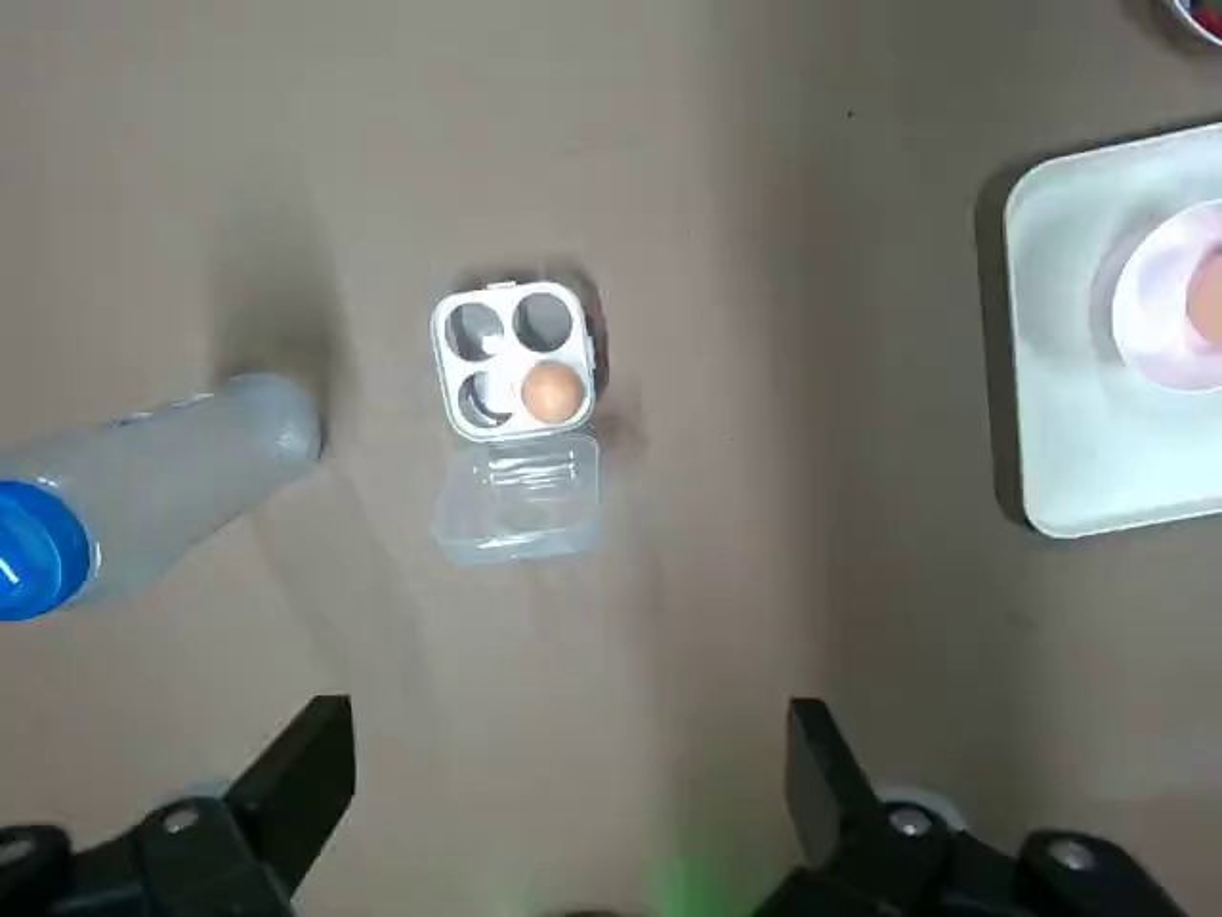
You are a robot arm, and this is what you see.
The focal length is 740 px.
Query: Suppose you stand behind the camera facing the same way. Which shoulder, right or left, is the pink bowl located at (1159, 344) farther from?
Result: left
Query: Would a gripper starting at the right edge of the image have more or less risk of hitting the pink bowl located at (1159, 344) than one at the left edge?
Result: more
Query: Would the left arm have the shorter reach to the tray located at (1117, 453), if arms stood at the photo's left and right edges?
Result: no
